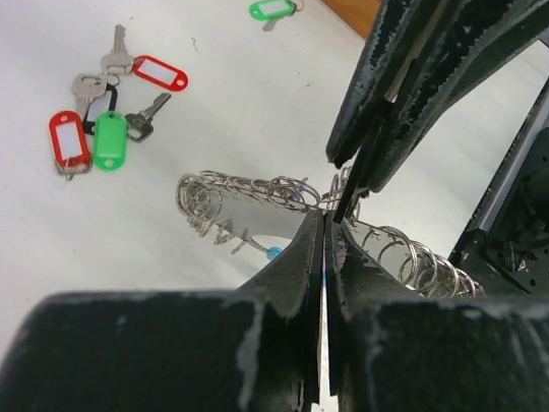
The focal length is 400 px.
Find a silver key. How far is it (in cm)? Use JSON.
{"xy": [87, 86], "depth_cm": 31.7}
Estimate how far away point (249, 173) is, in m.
0.34
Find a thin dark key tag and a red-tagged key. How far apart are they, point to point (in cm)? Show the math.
Thin dark key tag: pixel (104, 104), depth ≈ 31.8 cm
Red-tagged key: pixel (160, 73), depth ≈ 34.4 cm
Offset in the image plane ≈ 4.6 cm
Depth offset = 34.4 - 31.8 = 2.6 cm
Total distance = √(offset in the image plane² + depth offset²) = √(4.6² + 2.6²) = 5.3 cm
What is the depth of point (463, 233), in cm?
38.6
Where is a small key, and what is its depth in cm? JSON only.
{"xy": [117, 60], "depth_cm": 33.4}
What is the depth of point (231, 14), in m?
0.40
